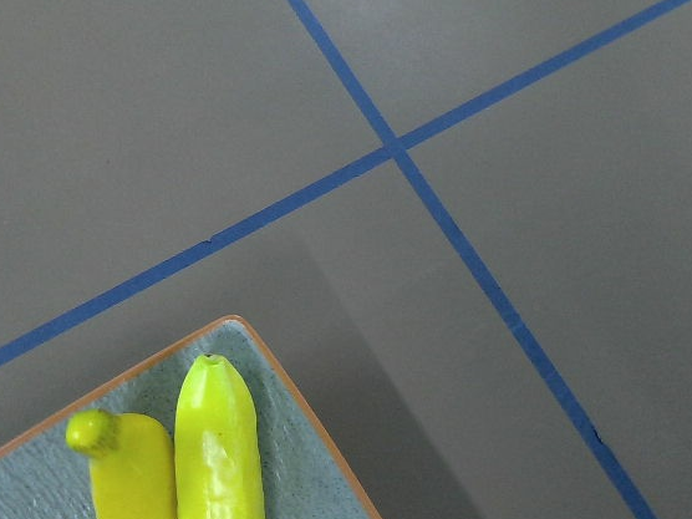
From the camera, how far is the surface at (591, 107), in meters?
~0.397 m
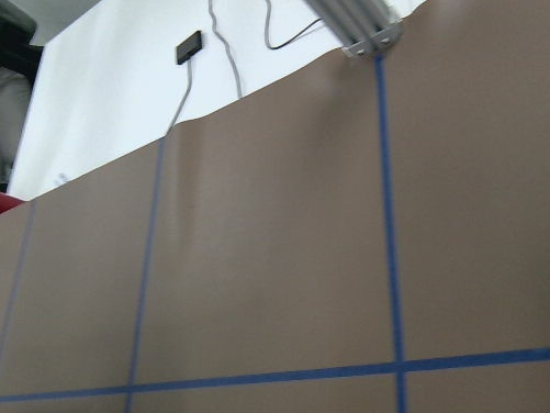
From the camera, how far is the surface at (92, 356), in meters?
~0.740 m
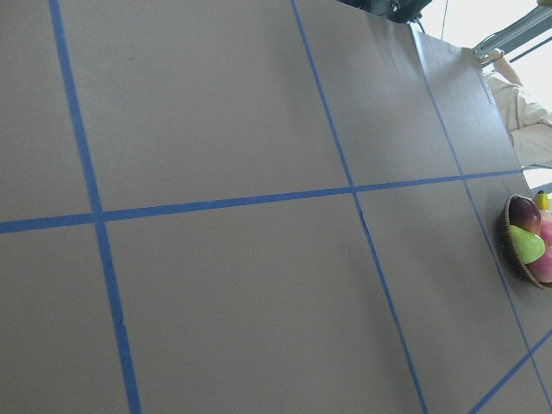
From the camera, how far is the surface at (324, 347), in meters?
~0.505 m
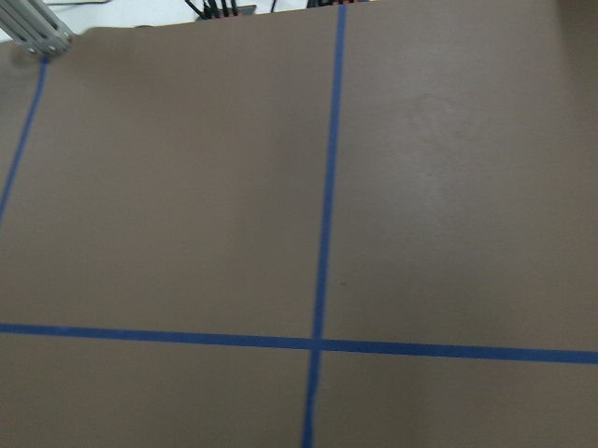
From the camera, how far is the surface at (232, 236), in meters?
~0.449 m
